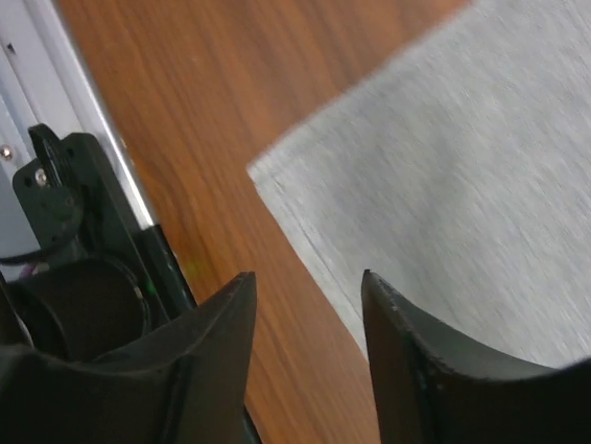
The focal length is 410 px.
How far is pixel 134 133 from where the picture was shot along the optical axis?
0.240 metres

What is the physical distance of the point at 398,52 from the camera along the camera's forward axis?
0.602ft

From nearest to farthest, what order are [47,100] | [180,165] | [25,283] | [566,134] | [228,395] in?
[228,395] → [566,134] → [25,283] → [180,165] → [47,100]

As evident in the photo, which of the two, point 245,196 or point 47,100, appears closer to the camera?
point 245,196

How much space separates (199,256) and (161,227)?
0.098 feet

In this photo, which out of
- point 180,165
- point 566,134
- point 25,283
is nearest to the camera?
point 566,134

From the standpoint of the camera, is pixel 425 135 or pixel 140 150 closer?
pixel 425 135

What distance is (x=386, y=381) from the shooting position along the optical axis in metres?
0.093

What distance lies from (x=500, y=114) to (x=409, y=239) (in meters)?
0.067

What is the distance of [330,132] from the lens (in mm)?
200

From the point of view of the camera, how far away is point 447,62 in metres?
0.177

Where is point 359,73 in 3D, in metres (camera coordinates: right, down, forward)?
(0.030, -0.069, 0.191)

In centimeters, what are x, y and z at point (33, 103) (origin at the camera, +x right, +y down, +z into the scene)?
(-16.1, -7.3, 25.9)

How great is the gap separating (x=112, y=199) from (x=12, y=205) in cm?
9.7

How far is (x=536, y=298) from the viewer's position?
17.8cm

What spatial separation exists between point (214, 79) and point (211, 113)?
0.017 m

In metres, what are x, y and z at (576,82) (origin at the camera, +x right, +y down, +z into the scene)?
(0.114, -0.057, 0.161)

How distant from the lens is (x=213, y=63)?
0.708 ft

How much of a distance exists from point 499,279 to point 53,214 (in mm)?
246

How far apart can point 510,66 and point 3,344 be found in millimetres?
222

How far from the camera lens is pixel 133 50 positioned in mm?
232

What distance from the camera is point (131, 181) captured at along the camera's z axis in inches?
9.54

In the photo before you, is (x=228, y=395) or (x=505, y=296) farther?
(x=505, y=296)
